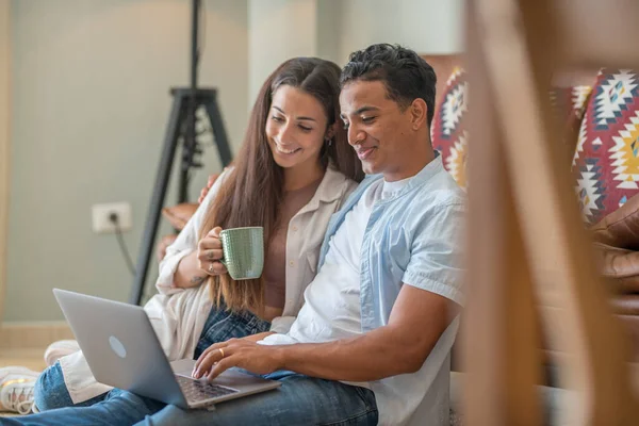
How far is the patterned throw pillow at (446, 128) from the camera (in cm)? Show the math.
Endpoints: (460, 68), (460, 186)
Actual size ~ 29.1 cm
Size in pixels = 186 - 68 = 118 px
Focal length ~ 1410 px
Depth = focal length * actual size / size in pixels = 1410 * 29.1 / 118 = 347.7 cm
